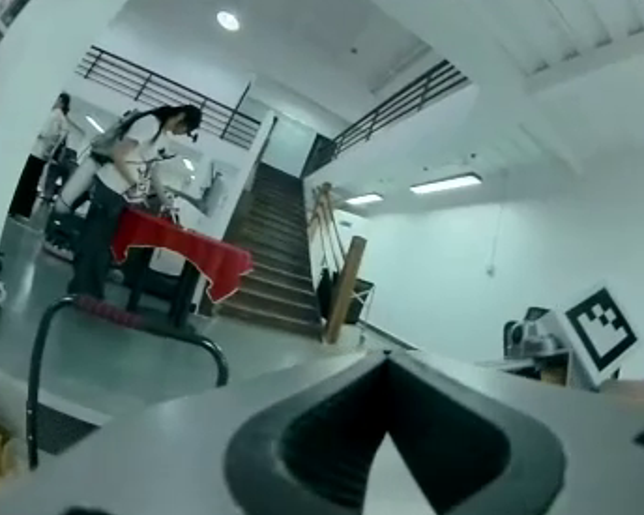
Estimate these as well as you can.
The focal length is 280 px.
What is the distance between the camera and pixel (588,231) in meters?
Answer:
1.84 m
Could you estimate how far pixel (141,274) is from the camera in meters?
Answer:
2.07 m
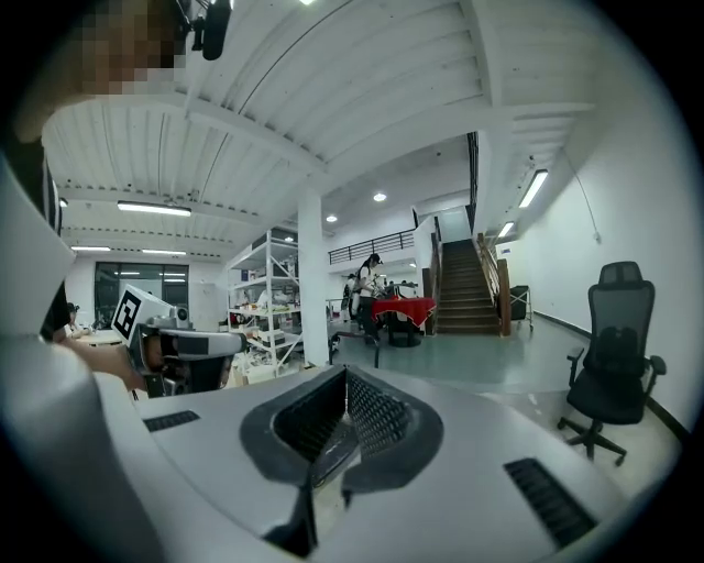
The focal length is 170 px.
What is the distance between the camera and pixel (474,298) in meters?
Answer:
3.12 m
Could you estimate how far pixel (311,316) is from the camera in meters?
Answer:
2.04 m
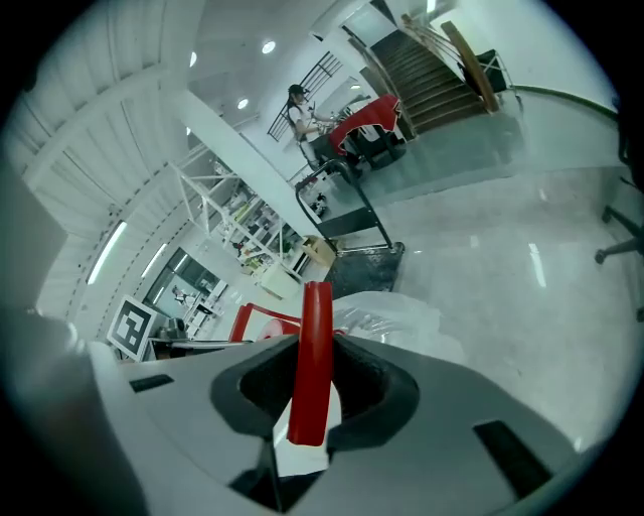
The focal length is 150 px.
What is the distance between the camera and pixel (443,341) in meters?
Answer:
0.57 m
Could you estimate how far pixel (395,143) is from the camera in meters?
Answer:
1.98 m
